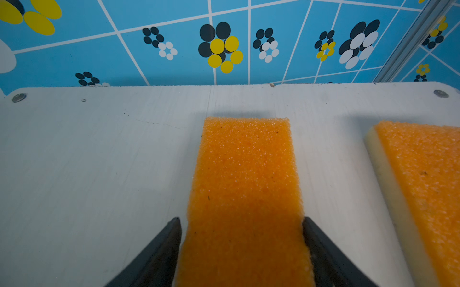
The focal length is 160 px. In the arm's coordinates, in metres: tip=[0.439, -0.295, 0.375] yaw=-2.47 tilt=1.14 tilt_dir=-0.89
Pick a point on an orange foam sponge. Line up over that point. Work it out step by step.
Orange foam sponge: pixel (245, 247)
Where the gripper would land: (238, 226)
Gap right in the picture ≈ 0.003 m
Gap up in the picture ≈ -0.011 m
Picture right, in the arm's axes = (cos(yaw), sin(yaw)) = (cos(-2.47), sin(-2.47)) = (-0.783, -0.622)
Picture up, in the arm's axes = (-sin(yaw), cos(yaw)) = (0.622, -0.783)
Move = gap right · picture right + gap up · picture up = 0.003 · (-0.783, -0.622) + (-0.011) · (0.622, -0.783) = (-0.009, 0.007) m
Goal = tip + move = (0.439, -0.295) + (-0.009, 0.007) = (0.430, -0.288) m
Distance to move = √((-0.009)² + 0.007²) = 0.011 m
Lined up already (within 0.02 m)? 0.011 < 0.02, so yes
